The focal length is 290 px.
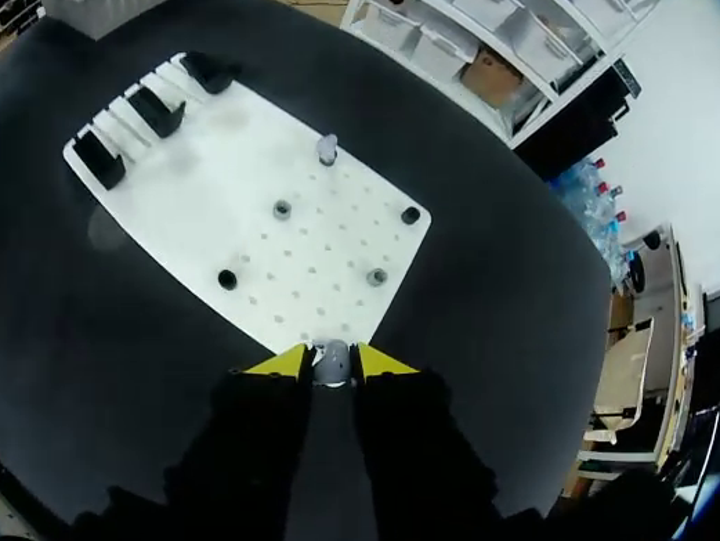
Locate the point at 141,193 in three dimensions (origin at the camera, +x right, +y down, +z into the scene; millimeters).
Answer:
(-157, -52, 162)

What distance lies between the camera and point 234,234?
0.182m

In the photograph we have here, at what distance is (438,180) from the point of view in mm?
267

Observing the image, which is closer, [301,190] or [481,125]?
[301,190]

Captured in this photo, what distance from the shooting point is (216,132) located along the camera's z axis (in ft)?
0.629

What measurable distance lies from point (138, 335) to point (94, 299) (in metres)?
0.045

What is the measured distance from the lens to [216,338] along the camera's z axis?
6.65 inches

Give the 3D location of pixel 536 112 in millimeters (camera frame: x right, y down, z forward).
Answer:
(974, -812, 1193)

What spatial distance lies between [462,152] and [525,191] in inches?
4.21

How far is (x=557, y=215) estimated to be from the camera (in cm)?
34.0

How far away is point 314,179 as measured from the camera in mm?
213

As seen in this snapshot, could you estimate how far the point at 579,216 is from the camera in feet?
3.987

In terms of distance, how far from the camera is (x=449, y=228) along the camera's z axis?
25.6 centimetres

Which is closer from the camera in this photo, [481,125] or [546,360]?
[546,360]

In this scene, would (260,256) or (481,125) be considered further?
(481,125)

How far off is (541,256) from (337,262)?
25.0 cm

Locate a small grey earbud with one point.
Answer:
(329, 356)

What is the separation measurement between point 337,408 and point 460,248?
0.561 feet
